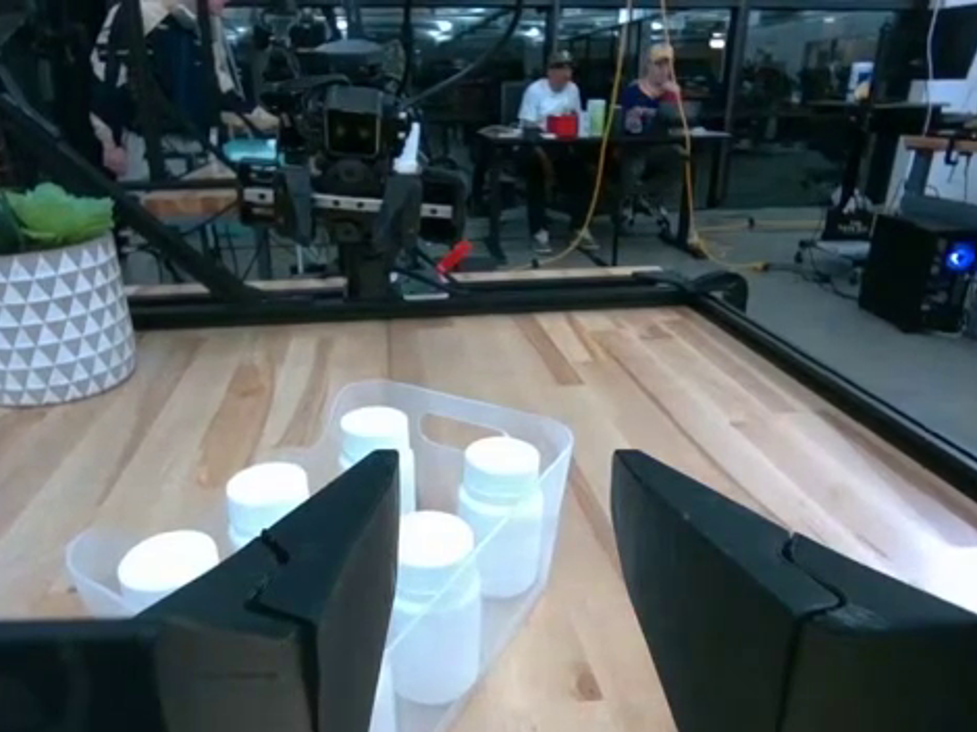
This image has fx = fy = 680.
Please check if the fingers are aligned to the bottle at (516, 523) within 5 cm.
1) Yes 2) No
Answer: 2
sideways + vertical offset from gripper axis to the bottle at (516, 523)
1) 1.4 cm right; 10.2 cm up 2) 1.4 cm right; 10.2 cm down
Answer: 2
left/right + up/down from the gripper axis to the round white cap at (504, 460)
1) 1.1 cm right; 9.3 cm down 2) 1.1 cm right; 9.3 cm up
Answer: 1
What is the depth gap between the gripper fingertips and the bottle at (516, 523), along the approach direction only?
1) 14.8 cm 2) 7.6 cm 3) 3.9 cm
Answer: 1
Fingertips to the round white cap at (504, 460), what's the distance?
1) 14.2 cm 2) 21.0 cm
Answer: 2
